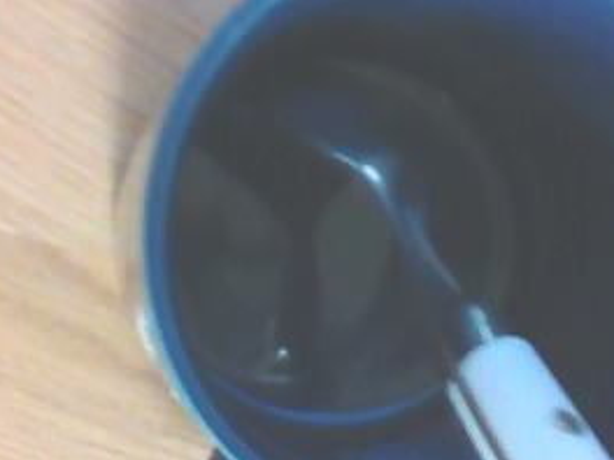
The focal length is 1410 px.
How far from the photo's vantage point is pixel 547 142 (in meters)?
0.247

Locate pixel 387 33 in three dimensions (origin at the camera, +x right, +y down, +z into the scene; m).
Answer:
(0.014, -0.034, 0.244)

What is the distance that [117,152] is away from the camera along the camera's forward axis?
27.2cm

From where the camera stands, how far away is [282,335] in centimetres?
25.6

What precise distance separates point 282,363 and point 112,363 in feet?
0.121

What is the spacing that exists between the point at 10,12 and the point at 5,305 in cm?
5.5

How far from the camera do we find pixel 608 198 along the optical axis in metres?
0.233

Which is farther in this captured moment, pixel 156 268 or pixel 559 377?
pixel 559 377

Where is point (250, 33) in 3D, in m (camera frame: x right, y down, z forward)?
(-0.008, -0.027, 0.194)

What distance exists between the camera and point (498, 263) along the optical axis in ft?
0.875

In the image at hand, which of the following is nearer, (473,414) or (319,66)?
(473,414)

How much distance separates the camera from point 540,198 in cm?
25.7

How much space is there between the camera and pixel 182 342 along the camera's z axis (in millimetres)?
182

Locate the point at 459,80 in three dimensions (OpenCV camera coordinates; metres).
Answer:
(0.027, -0.027, 0.254)

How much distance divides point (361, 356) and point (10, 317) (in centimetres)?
6.8

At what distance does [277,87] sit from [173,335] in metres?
0.086

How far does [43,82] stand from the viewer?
0.884ft

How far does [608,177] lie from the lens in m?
0.232

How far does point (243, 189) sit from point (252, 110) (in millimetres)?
14

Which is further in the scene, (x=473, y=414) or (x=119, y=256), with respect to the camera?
(x=119, y=256)
